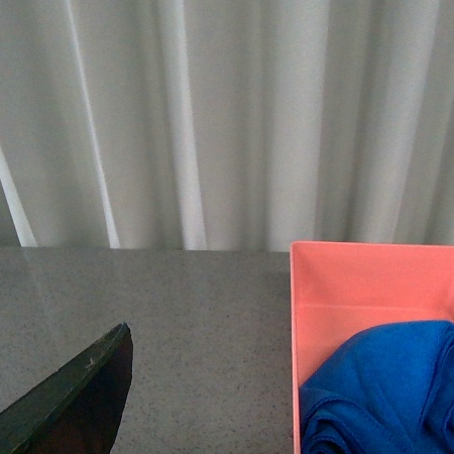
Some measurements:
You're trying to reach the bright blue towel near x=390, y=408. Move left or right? Easy: right.
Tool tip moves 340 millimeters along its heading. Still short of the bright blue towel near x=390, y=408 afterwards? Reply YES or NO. NO
